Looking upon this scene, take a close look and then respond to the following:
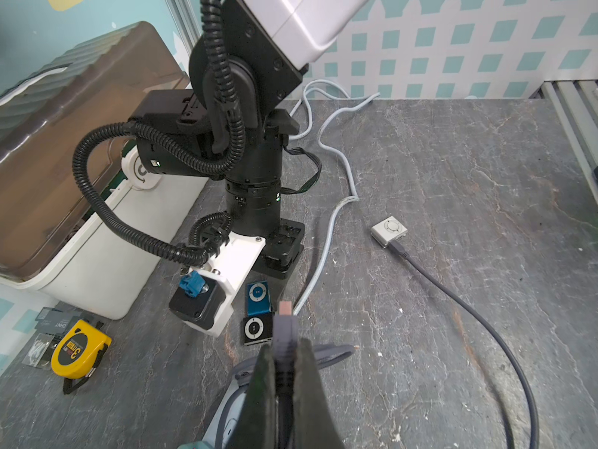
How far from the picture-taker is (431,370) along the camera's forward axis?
0.877 feet

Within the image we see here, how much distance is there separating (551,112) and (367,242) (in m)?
0.398

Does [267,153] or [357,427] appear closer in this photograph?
[267,153]

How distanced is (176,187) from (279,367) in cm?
36.3

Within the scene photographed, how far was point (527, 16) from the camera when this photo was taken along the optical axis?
1.410ft

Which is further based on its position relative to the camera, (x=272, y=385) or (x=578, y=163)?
(x=578, y=163)

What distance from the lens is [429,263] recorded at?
1.080ft

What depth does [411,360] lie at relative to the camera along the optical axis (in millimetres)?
274

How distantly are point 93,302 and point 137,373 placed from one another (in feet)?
0.317

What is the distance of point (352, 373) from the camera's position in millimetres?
273

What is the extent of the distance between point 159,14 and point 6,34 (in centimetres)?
29.0

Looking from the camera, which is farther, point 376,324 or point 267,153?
point 376,324

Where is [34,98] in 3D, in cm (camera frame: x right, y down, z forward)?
(-28.2, -12.6, 24.4)

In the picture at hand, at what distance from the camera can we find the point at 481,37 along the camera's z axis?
46.4cm

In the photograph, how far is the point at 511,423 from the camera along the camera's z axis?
0.785 ft

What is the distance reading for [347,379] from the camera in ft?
0.886

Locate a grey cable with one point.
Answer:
(483, 322)

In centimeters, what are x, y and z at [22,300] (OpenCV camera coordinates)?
(-42.5, 10.9, 35.9)
